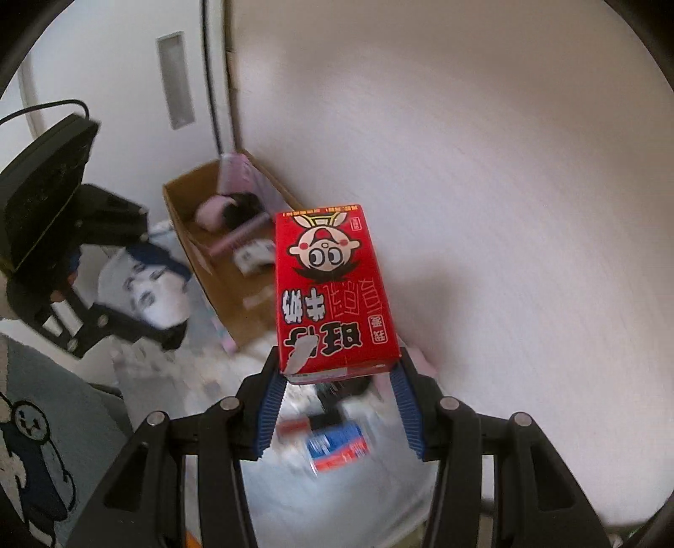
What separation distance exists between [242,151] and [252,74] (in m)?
0.155

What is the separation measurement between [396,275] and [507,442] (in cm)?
23.4

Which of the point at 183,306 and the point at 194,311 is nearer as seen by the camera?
the point at 183,306

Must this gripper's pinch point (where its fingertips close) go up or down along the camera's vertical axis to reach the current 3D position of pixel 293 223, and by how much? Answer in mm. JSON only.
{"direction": "up", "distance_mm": 68}

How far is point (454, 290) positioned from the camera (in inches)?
8.97

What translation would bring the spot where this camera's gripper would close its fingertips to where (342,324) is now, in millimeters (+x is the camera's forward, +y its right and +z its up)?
(-24, 2, 20)

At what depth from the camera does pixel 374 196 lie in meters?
0.254

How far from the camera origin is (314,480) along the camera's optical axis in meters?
0.244

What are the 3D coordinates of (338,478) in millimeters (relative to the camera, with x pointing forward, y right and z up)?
(248, 3, -232)

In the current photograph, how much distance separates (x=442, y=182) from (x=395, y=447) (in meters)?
0.300

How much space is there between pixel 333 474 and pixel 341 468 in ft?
0.040

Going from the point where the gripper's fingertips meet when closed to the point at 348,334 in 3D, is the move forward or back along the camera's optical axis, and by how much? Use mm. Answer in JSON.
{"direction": "back", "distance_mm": 25}

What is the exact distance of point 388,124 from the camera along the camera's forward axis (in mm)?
193

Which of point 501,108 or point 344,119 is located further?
point 344,119

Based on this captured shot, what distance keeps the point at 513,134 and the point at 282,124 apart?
0.297 m

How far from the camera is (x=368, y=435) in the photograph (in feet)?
0.920

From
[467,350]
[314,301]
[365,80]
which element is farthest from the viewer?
[467,350]

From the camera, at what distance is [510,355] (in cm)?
20.0

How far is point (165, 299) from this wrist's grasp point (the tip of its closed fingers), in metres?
0.114

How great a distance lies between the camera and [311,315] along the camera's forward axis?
0.352ft

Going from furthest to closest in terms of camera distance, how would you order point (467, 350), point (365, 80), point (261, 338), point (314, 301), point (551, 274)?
point (261, 338) > point (467, 350) > point (365, 80) > point (551, 274) > point (314, 301)

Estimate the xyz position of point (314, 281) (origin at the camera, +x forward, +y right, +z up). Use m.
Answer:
(0.114, -0.010, 0.001)

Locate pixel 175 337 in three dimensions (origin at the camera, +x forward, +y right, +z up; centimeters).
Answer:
(14.3, -10.4, -3.4)

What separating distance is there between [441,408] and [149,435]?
0.303 feet

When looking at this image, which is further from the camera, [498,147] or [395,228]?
[395,228]

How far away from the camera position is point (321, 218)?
129 mm

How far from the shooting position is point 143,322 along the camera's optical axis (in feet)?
0.411
